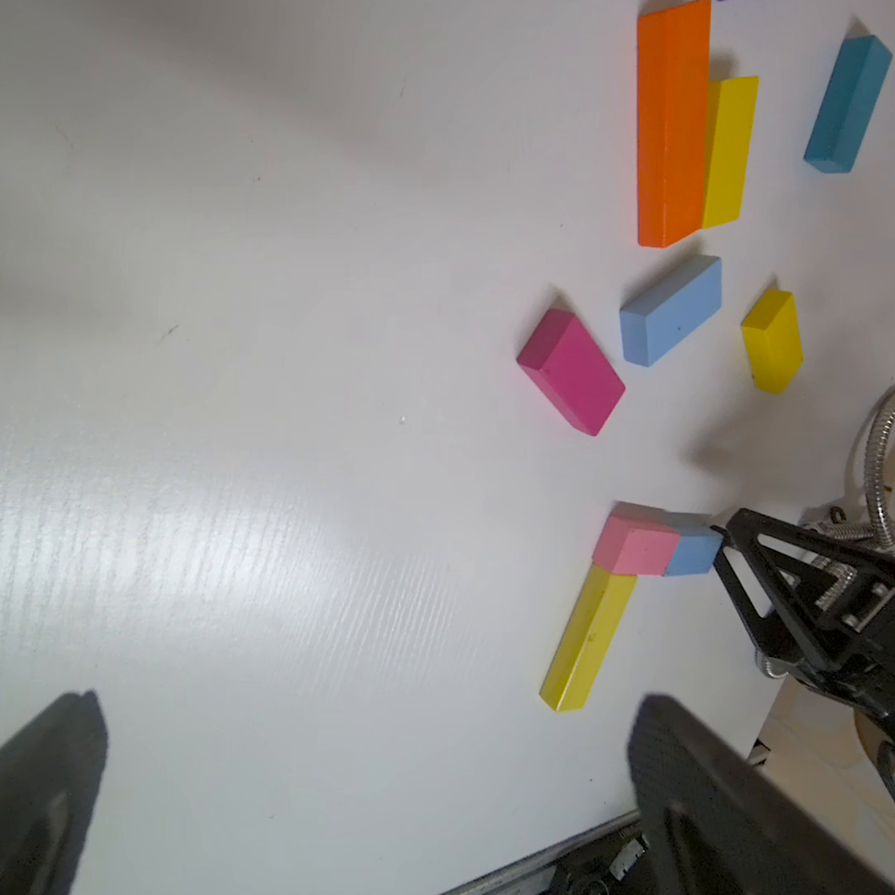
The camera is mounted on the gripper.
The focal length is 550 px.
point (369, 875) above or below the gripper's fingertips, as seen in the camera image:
below
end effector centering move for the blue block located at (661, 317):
right: 14.4 cm, then up: 0.6 cm
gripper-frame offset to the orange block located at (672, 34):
right: 12.2 cm, then up: 11.6 cm, then forward: 19.7 cm
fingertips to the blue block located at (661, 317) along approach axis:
19.7 cm
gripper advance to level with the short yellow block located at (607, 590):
18.1 cm
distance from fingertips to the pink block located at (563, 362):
18.5 cm
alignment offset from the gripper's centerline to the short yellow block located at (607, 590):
right: 14.1 cm, then down: 14.5 cm
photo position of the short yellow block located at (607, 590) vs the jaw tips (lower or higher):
higher
